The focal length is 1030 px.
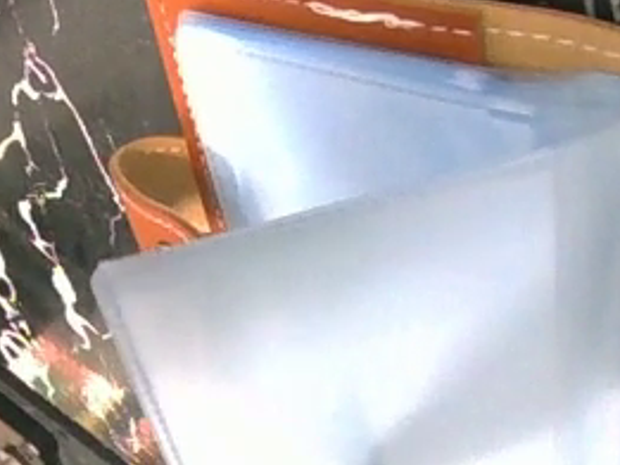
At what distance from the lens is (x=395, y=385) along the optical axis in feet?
0.452

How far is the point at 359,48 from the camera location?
0.456ft

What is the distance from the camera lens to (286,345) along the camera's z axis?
129 millimetres

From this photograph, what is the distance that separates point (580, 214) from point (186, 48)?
2.48 inches

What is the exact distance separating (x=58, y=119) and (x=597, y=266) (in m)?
0.126

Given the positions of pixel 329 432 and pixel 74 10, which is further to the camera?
pixel 74 10

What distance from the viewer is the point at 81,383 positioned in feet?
1.056

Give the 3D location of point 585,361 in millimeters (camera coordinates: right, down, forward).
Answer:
(36, 17, 142)

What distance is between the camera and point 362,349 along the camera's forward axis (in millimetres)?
133

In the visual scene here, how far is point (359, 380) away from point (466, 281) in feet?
0.062

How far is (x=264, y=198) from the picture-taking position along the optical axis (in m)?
0.164

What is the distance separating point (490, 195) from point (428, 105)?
1.6 cm

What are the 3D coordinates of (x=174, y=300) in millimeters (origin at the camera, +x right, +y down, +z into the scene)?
(-16, 8, 122)

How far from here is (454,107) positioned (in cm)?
13.2

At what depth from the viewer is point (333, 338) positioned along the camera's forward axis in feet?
0.429

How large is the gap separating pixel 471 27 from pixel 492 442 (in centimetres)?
5.7

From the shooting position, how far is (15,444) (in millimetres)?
415

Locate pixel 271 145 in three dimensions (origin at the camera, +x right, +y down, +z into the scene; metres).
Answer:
(-0.006, -0.013, 0.156)

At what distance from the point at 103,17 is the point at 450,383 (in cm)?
9.1
